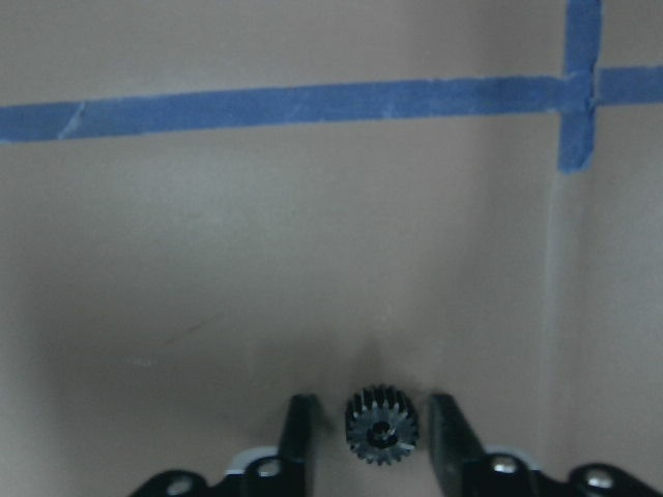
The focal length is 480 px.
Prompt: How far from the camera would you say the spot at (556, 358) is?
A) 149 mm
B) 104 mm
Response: A) 149 mm

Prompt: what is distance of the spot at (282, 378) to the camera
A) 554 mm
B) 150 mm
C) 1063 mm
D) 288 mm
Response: B) 150 mm

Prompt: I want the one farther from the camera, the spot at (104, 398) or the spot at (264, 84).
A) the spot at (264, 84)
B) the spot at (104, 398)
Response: B) the spot at (104, 398)

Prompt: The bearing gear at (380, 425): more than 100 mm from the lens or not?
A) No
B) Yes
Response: B) Yes

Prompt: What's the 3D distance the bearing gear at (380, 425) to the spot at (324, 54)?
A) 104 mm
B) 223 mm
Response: A) 104 mm

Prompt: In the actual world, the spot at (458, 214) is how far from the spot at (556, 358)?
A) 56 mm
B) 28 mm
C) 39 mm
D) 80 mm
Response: A) 56 mm

